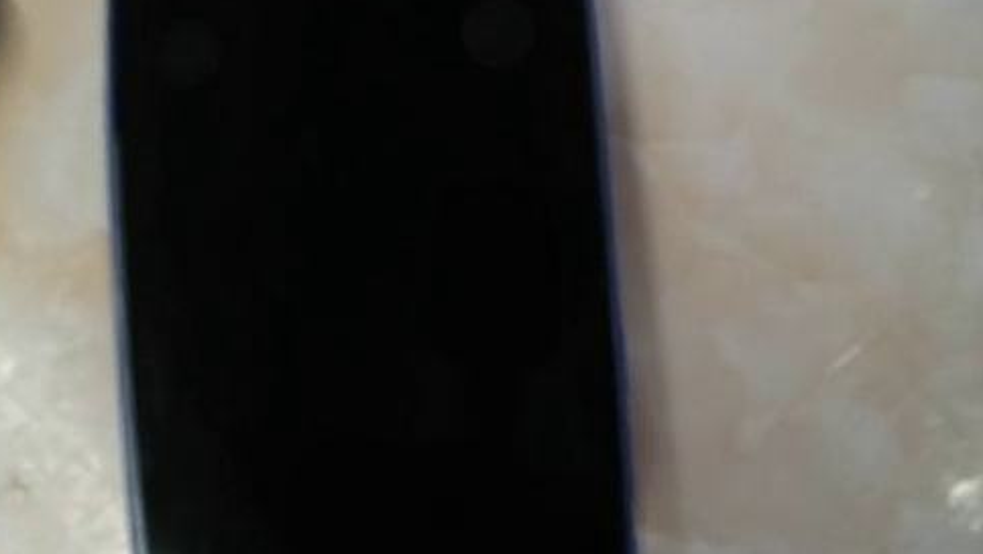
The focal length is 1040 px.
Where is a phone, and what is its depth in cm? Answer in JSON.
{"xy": [375, 424], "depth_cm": 14.3}
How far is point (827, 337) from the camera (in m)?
0.15
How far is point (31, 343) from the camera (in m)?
0.15
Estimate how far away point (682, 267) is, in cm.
14.8
